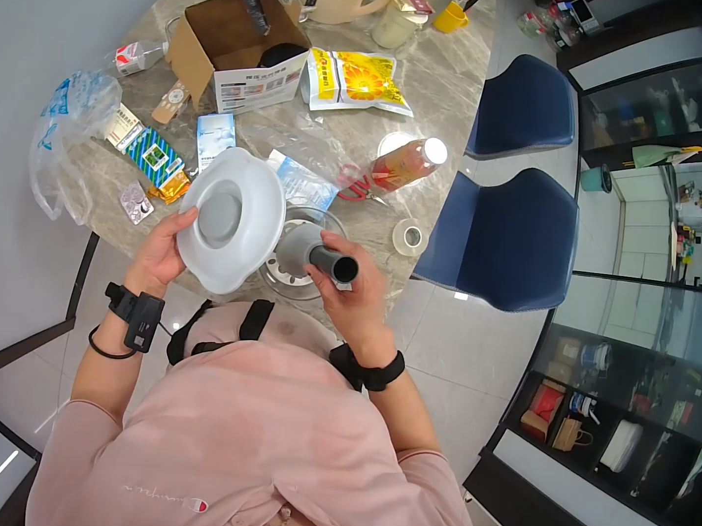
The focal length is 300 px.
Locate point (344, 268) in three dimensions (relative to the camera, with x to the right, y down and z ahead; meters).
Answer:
(-0.006, 0.005, 0.291)

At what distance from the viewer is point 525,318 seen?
181.8cm

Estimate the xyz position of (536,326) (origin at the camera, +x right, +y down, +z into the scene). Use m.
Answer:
(1.370, 0.443, 1.883)

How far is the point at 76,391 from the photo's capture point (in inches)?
9.29

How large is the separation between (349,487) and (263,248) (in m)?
0.250

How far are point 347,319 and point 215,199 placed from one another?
0.213m

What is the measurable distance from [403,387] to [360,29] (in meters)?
0.773

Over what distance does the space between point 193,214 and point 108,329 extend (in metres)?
0.185

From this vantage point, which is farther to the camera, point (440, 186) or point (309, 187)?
point (440, 186)

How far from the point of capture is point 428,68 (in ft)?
2.164

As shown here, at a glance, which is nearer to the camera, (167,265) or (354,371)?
(167,265)

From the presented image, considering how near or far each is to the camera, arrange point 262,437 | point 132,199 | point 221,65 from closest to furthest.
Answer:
point 262,437 < point 132,199 < point 221,65

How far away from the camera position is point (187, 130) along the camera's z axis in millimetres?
477

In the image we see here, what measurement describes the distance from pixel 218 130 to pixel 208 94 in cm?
10.5

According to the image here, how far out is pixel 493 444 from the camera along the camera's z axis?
1.792 m

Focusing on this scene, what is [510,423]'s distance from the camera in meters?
1.822

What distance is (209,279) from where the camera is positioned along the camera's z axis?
32.6 centimetres

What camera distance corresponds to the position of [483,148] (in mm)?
1007

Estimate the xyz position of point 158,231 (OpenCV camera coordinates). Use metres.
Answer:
(-0.231, -0.040, 0.312)

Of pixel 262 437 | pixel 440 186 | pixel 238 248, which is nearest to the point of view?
pixel 262 437

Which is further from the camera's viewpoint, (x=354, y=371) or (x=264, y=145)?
(x=264, y=145)

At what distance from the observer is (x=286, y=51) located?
387 mm

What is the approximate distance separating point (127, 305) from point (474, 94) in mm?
919
